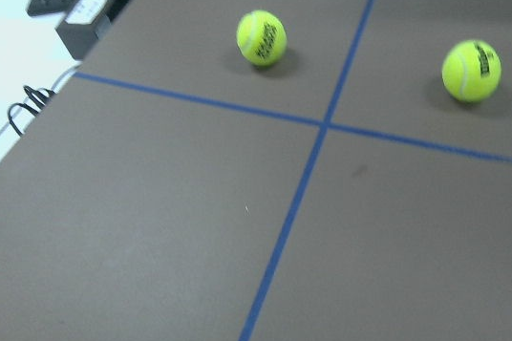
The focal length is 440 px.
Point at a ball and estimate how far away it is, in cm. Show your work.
Location: (472, 64)
Opposite edges: (471, 39), (471, 101)
Apparent size = 101 - 39 = 62 px
Actual size ≈ 7.2 cm
Depth = focal length · actual size / apparent size = 440 · 7.2 / 62 = 51.1 cm
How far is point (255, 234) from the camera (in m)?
0.474
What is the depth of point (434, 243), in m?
0.448
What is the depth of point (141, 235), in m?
0.490
